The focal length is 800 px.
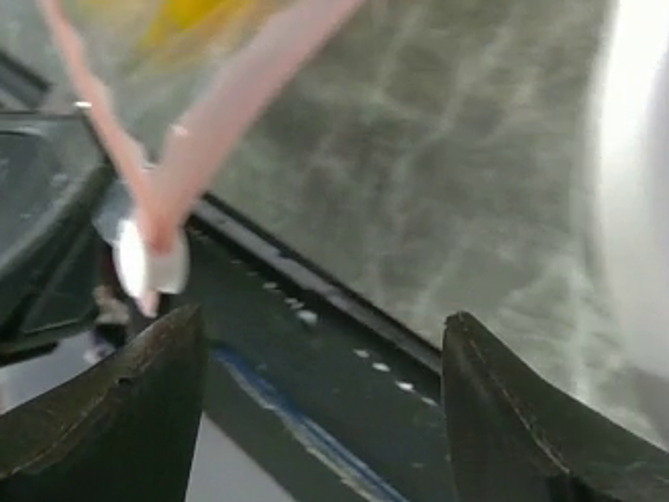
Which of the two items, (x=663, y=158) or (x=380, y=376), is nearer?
(x=663, y=158)

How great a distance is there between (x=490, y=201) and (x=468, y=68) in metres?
0.041

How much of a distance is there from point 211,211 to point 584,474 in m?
0.322

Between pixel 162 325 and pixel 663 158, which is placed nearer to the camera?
pixel 663 158

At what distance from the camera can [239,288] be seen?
0.383 metres

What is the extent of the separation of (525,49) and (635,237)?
4.74 inches

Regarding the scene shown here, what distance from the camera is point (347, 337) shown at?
12.99 inches

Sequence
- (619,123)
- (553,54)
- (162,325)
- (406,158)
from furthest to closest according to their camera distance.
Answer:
(406,158), (553,54), (162,325), (619,123)

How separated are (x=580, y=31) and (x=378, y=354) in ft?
0.518

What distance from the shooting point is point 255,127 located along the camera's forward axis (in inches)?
13.05

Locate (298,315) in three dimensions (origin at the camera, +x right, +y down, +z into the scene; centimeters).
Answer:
(-1.6, 2.8, 35.1)

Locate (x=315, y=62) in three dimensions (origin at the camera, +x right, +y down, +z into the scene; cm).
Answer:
(-0.7, -6.8, 28.7)

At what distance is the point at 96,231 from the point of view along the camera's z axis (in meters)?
0.191

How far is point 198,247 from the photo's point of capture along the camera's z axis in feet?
1.297

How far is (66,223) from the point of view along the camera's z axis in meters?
0.182

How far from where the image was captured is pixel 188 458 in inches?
5.37

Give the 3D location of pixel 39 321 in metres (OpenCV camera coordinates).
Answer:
(-0.079, 0.019, 0.216)

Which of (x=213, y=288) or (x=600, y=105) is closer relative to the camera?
(x=600, y=105)

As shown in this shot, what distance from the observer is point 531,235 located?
238 millimetres

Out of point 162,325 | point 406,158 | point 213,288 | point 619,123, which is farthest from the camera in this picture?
point 213,288

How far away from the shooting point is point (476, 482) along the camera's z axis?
4.25 inches

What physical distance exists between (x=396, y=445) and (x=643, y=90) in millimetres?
249

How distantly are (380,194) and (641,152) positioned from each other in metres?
0.183
